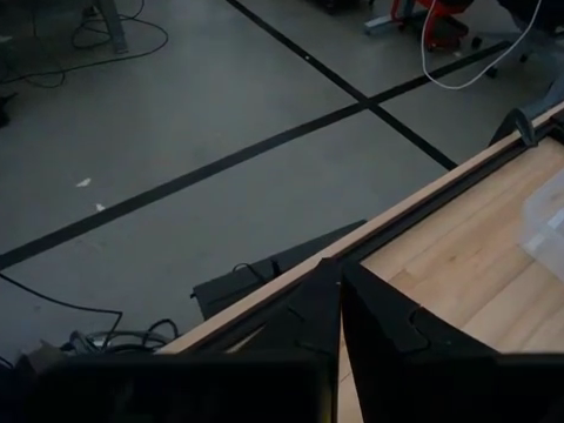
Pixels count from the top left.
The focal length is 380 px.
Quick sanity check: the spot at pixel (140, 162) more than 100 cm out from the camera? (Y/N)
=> Y
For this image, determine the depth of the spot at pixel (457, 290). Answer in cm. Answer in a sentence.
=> The spot at pixel (457, 290) appears at a camera distance of 43.9 cm.
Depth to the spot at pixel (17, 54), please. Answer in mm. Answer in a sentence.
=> From where the picture was taken, the spot at pixel (17, 54) is about 2418 mm away.
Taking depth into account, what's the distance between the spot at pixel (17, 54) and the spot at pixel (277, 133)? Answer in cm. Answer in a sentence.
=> As the crow flies, the spot at pixel (17, 54) to the spot at pixel (277, 133) is 173.7 cm.
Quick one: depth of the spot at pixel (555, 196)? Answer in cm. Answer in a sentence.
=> From where the picture was taken, the spot at pixel (555, 196) is about 53.6 cm away.
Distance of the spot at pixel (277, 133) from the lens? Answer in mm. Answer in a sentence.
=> The estimated depth of the spot at pixel (277, 133) from the camera is 2010 mm.
